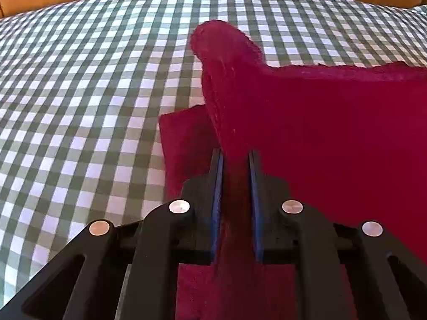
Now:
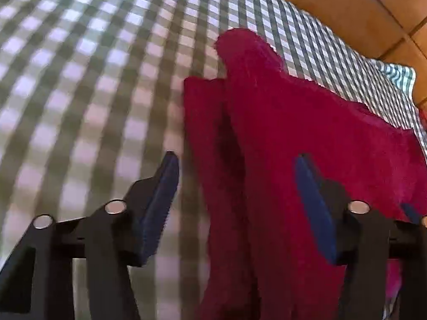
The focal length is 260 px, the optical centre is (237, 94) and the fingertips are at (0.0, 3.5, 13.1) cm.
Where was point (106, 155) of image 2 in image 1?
[100, 198]
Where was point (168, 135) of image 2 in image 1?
[151, 171]
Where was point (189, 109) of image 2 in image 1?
[165, 143]
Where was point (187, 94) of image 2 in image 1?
[163, 129]
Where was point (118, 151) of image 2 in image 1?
[109, 194]
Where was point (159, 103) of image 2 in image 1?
[144, 147]
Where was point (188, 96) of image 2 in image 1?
[164, 131]
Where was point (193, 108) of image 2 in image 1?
[168, 142]
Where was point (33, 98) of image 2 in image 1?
[52, 171]
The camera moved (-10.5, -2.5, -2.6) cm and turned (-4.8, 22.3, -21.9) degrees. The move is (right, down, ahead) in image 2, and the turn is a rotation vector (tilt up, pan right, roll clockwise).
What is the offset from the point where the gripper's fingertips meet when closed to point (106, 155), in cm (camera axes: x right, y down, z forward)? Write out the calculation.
Same point in image 1: (100, 198)
Lens distortion: too large to triangulate
Depth ~ 14.7 cm
Right of the camera ~ -8.3 cm
Down from the camera ~ 3.8 cm
From the fingertips = (right, down, depth) - fingertips = (-8.3, 3.8, 14.7) - (0.0, 3.5, 13.1) = (-8.3, 0.3, 1.6) cm
If I closed now, would that point be between the fingertips? no
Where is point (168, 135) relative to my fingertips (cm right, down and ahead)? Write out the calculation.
Same point in image 1: (151, 171)
Lens distortion: small
Without the rotation = (151, 171) rotated by (4.8, -22.3, 21.9) degrees = (-7, 96)
Shift in x = -7 - 168 = -175 px
Pixels from centre = -7 - 237 = -244 px
Depth = (focal length * move right - pixels from centre * move ahead) / shift = (260 * (-10.5) - (-244) * (-2.6)) / (-175) = (-2730 - 634.4) / (-175) = -3364.4 / (-175) = 19.2 cm
Right of the camera ~ -5.3 cm
Down from the camera ~ 3.1 cm
From the fingertips = (right, down, depth) - fingertips = (-5.3, 3.1, 19.2) - (0.0, 3.5, 13.1) = (-5.3, -0.4, 6.1) cm
If I closed now, would that point be between the fingertips? no
